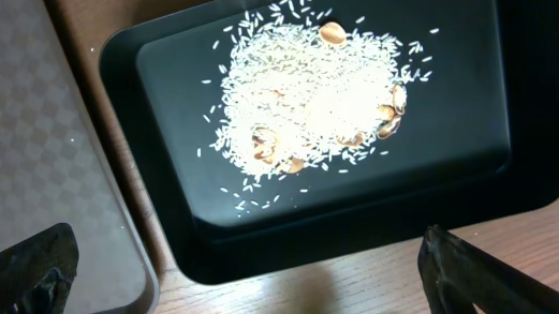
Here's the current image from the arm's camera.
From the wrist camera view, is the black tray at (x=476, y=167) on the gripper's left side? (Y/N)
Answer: N
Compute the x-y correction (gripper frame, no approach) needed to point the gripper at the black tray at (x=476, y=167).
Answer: Go 0.175 metres to the right and 0.064 metres down.
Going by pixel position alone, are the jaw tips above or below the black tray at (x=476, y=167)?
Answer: In the shot, the jaw tips are below the black tray at (x=476, y=167).
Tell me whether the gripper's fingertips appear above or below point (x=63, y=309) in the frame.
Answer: The gripper's fingertips appear above point (x=63, y=309) in the frame.
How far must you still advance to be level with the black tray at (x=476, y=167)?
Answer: 0.155 metres in the pointing direction.
